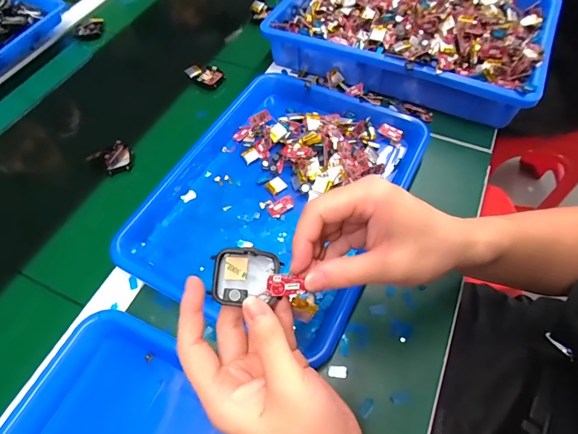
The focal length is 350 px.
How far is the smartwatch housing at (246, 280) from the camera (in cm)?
23.6
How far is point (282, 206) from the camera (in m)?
0.403
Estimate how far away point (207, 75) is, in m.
0.542
